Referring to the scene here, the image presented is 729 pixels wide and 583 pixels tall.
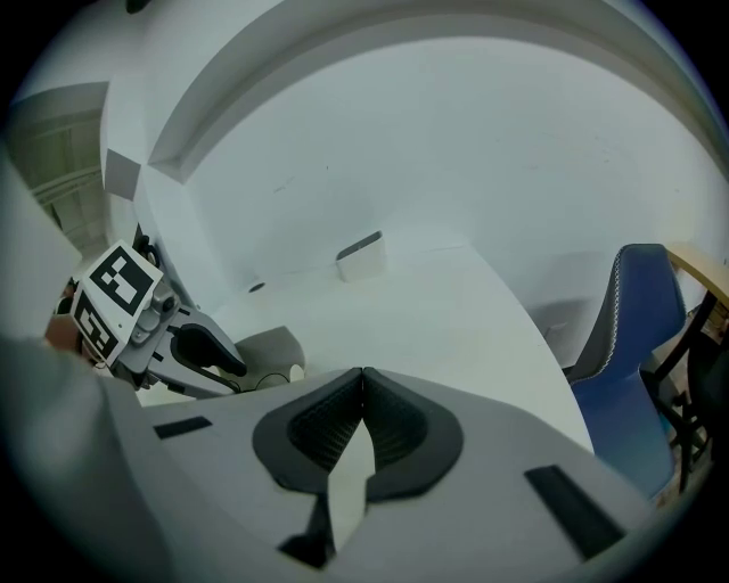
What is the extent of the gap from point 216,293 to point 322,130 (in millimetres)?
831

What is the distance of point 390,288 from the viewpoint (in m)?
0.344

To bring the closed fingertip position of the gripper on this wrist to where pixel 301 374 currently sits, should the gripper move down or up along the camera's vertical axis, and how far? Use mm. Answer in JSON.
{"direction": "down", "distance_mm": 54}

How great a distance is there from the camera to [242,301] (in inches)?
19.78

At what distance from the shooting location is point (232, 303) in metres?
0.510

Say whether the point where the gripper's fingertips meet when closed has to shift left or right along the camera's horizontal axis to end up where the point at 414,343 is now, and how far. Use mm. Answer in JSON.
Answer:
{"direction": "right", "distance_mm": 67}

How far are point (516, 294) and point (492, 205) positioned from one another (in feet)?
0.992

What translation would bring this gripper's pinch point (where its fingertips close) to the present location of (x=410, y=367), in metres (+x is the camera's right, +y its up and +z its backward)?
(0.056, -0.036, -0.074)

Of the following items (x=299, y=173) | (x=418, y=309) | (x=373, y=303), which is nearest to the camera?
(x=418, y=309)

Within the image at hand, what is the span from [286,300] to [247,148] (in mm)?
497

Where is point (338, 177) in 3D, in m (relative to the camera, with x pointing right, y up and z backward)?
(-0.073, 0.292, -0.401)

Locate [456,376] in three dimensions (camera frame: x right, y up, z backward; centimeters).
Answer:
(9.2, -9.1, -15.4)

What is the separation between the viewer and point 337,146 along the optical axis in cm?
35.7

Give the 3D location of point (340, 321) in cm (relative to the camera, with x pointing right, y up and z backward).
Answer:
(-4.6, -5.7, -29.0)

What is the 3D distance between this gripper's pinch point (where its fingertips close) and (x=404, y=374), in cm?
9.4

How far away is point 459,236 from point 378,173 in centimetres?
26.5

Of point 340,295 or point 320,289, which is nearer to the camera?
point 340,295

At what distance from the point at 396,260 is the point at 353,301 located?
0.192m

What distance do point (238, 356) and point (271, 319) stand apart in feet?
0.611

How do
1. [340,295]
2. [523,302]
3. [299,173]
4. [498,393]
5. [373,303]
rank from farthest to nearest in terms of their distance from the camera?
[523,302] → [299,173] → [340,295] → [373,303] → [498,393]

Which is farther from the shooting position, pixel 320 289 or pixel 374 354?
pixel 320 289

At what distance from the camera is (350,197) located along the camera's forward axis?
0.426 meters

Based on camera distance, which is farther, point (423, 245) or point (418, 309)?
point (423, 245)

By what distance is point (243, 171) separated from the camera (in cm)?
42.7

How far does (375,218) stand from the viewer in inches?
17.42

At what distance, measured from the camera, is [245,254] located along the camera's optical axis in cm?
60.9

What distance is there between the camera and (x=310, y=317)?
327 mm
